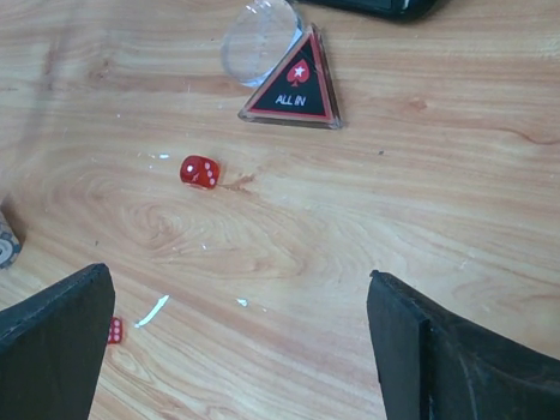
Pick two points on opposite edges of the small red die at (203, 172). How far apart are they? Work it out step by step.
Real size ≈ 2.4 cm
Endpoints: (182, 167), (219, 176)
Size in pixels = √((219 - 182)² + (176 - 167)²) = 38 px
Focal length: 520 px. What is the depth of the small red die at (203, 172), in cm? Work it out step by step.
Depth = focal length × real size / size in pixels = 520 × 2.4 / 38 = 32.8 cm
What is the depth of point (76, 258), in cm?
38.7
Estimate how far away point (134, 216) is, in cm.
36.0
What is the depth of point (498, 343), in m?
0.090
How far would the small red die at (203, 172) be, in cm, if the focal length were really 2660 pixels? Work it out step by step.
Depth = focal length × real size / size in pixels = 2660 × 2.4 / 38 = 168.0 cm
